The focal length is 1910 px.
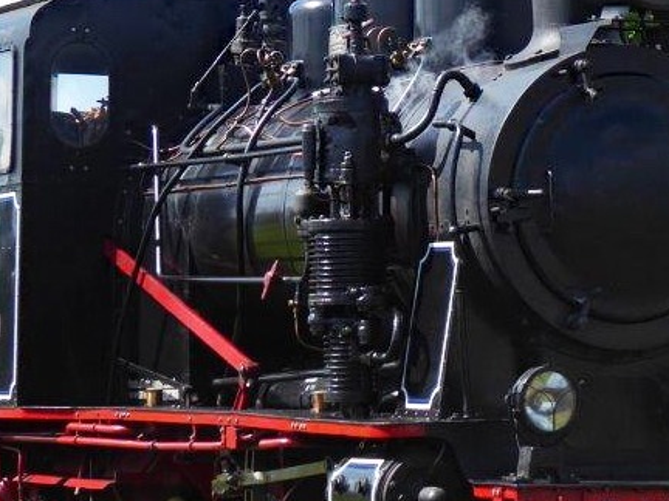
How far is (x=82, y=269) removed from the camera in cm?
1137

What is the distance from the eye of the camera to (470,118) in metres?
8.79

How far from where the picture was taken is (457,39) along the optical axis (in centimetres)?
952

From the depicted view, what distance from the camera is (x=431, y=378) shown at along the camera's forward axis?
861cm

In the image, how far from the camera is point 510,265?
8524 mm

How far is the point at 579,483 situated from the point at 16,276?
4187 millimetres

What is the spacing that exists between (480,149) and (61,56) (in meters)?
3.58

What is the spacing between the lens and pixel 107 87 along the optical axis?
37.4 ft

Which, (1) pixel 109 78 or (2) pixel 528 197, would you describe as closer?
(2) pixel 528 197

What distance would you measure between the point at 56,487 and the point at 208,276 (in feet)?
6.34

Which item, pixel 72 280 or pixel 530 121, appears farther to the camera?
pixel 72 280

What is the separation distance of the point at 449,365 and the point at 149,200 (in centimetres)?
325

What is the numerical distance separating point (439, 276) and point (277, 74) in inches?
93.1

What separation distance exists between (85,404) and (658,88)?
4.27 m

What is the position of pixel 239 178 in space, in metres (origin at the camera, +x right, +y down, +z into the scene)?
(-0.51, -0.38, 10.19)

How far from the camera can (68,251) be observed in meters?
11.3

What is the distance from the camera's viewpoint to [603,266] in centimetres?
869

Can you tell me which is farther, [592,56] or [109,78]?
[109,78]

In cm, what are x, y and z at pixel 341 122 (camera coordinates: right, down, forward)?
(3, -60, 891)

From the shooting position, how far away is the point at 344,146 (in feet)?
29.2

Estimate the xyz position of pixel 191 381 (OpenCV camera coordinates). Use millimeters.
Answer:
(-804, 735, 10701)
